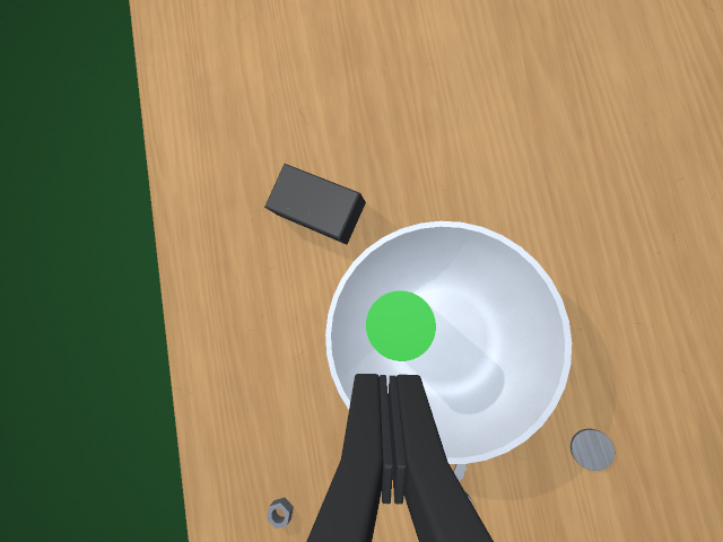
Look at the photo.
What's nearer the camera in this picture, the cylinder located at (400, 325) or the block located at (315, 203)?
the cylinder
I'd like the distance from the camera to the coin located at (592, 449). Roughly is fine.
187 mm
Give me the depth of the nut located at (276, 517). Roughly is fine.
212 mm
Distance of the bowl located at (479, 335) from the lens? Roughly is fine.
201 mm
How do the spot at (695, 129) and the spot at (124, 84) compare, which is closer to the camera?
the spot at (695, 129)
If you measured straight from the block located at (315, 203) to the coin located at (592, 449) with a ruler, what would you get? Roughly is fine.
199 mm
